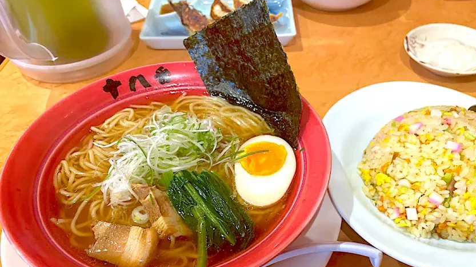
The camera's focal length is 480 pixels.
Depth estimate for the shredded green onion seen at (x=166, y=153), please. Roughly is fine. Roughly 0.34 m.
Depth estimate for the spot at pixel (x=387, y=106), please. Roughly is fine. Roughly 0.40 m.
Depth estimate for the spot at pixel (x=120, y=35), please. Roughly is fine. Roughly 0.50 m.
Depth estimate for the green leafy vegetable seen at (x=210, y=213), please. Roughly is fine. Roughly 0.30 m.
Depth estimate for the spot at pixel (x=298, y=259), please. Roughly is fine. Roughly 0.30 m.
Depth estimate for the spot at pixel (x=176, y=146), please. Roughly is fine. Roughly 0.35 m.
